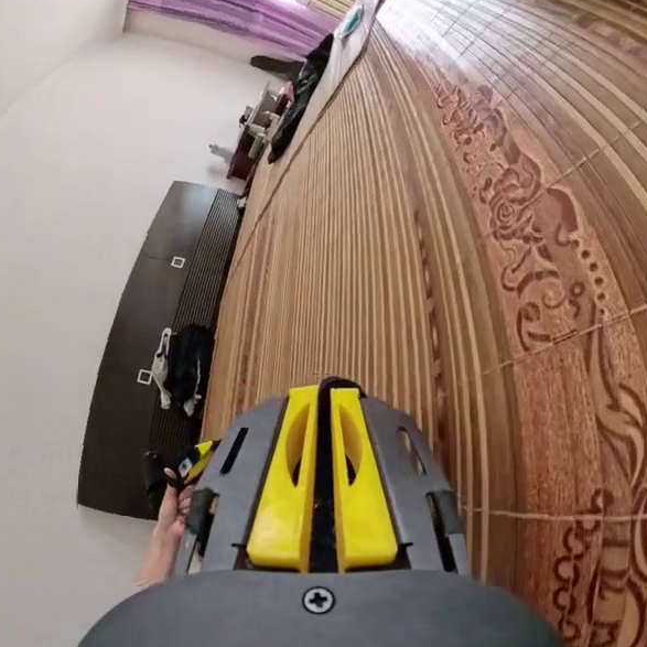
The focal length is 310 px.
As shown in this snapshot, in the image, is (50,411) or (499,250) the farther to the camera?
(50,411)

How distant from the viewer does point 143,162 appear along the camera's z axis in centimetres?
234.3

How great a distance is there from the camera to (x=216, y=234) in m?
2.325

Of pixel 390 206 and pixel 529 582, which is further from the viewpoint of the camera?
pixel 390 206

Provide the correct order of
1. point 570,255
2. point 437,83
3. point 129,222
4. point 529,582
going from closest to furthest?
point 529,582 < point 570,255 < point 437,83 < point 129,222

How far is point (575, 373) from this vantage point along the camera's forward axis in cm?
10.2

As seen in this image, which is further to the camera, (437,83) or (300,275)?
(300,275)

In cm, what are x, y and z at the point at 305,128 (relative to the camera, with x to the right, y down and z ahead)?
(-5.7, -64.0, 92.3)

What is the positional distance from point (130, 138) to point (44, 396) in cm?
237.8

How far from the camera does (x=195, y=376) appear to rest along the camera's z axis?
1391 mm

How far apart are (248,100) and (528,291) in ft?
13.937

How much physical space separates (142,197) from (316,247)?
2.447m

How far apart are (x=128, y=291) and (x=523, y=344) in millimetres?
2283

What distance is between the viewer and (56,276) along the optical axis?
5.657ft

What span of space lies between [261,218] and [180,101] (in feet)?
9.803

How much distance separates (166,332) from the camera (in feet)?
4.690

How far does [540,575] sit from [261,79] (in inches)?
196.36

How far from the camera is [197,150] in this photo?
2647 millimetres

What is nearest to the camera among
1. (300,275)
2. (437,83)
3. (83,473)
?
(437,83)

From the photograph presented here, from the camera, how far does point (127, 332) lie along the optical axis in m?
1.799

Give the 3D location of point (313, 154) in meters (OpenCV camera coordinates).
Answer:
(-0.023, -0.399, 0.687)

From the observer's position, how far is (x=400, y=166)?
1.020 feet

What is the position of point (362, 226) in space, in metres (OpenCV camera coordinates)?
(0.047, -0.118, 0.371)
